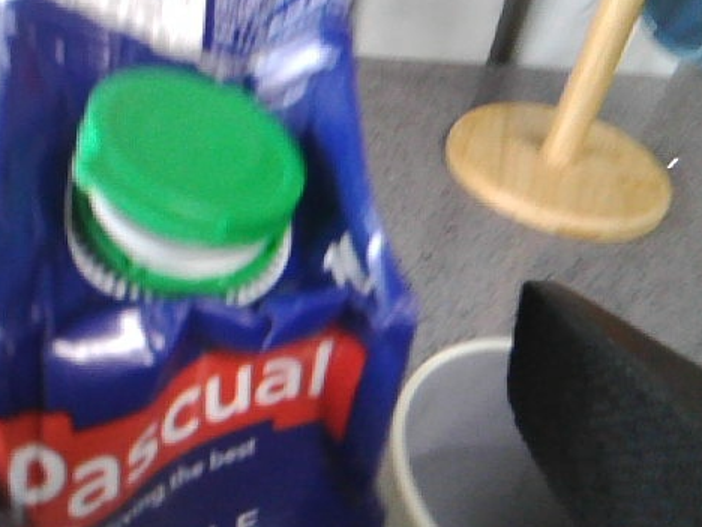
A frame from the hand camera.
**If the image is rotated 180 degrees, which side of the cup at 690,8 does the wooden mug tree at 564,173 end up on: left or right?
[1] right
[2] left**
[1]

**Suppose a hand presses on the camera-view right side of the cup at 690,8 and shoves it sideways; will the cup at 690,8 go away from the gripper or toward the gripper?
[1] toward the gripper
[2] away from the gripper**
[1]

